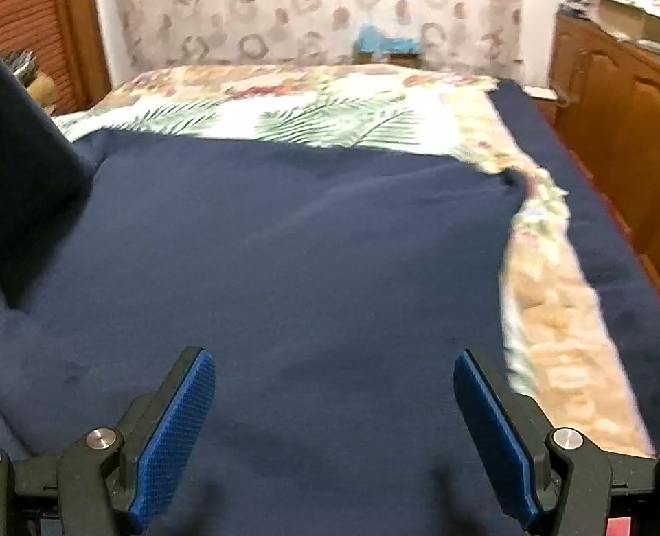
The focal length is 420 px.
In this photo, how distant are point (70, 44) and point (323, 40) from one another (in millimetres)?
1317

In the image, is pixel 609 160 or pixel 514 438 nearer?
pixel 514 438

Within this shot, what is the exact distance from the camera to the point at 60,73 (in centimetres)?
106.1

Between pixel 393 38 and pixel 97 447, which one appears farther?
pixel 393 38

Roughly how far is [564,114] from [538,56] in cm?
35.2

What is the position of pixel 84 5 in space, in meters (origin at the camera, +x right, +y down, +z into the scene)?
(-0.848, -0.878, 1.083)

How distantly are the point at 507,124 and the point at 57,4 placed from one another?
1426 mm

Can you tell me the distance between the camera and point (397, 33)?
6.290 ft

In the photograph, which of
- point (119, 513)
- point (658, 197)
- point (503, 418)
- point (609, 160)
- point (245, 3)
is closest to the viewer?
point (119, 513)

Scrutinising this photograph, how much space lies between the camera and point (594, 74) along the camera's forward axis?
1457 millimetres

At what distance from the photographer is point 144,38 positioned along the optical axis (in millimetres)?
2051

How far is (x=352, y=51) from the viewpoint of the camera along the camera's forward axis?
6.606 ft

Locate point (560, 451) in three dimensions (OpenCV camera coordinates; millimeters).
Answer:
(44, 36, 69)

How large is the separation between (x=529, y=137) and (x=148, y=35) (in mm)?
2118

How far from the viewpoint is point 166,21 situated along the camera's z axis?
1.985 m

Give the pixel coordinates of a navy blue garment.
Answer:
(283, 272)

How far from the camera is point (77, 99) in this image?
1.179 meters

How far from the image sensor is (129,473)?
6.6cm
